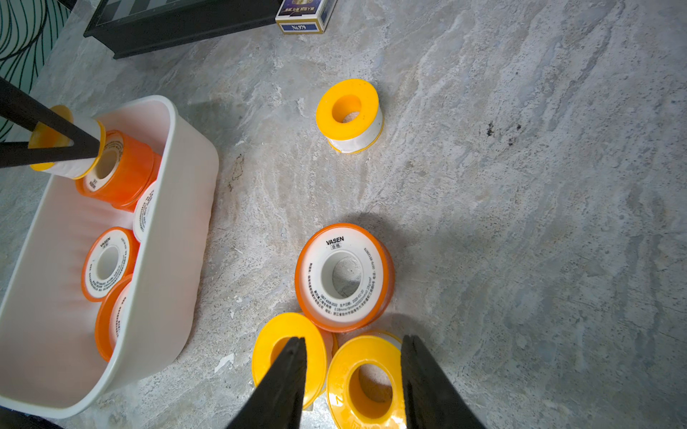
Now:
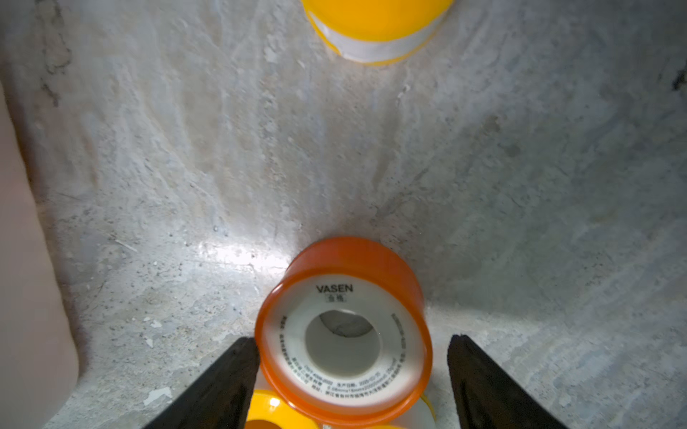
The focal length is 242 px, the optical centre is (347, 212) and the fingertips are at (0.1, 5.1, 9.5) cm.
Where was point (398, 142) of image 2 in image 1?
[367, 180]
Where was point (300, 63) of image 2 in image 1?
[325, 158]
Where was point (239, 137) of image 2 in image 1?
[299, 190]
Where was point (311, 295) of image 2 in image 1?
[323, 247]
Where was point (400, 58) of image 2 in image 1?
[364, 148]
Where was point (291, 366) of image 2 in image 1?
[314, 297]
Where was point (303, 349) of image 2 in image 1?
[320, 283]
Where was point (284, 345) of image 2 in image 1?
[310, 283]
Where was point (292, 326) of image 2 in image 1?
[314, 269]
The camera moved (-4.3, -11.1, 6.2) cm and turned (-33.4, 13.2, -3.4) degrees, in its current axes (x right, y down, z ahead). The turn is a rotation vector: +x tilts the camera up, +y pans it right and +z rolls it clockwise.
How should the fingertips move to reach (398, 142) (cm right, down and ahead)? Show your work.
In image 1: (367, 180)
Lens distortion: small
Without the rotation = (367, 180) rotated by (33.4, -13.2, 3.4) degrees = (314, 0)
Disparity in y = 0 − 142 = -142 px
Pixels from centre = 0 − 212 = -212 px
Depth = (focal length × move down − pixels from centre × move ahead) ÷ disparity = (242 × (-11.1) − (-212) × 6.2) ÷ (-142) = (-2686.2 − (-1314.4)) ÷ (-142) = -1371.8 ÷ (-142) = 9.7 cm
Right of the camera ≈ 2.0 cm
Down from the camera ≈ -2.6 cm
Offset = (right, down, depth) − fingertips = (2.0, -2.6, 9.7) − (0.1, 5.1, 9.5) = (1.9, -7.7, 0.2) cm
Between the fingers? no
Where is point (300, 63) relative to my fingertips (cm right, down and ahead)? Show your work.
In image 1: (325, 158)
Lens distortion: small
Without the rotation = (325, 158) rotated by (33.4, -13.2, 3.4) degrees = (253, -55)
Disparity in y = -55 − 63 = -118 px
Pixels from centre = -55 − 212 = -267 px
Depth = (focal length × move down − pixels from centre × move ahead) ÷ disparity = (242 × (-11.1) − (-267) × 6.2) ÷ (-118) = (-2686.2 − (-1655.4)) ÷ (-118) = -1030.8 ÷ (-118) = 8.7 cm
Right of the camera ≈ -1.7 cm
Down from the camera ≈ -5.0 cm
Offset = (right, down, depth) − fingertips = (-1.7, -5.0, 8.7) − (0.1, 5.1, 9.5) = (-1.8, -10.1, -0.8) cm
Between the fingers? no
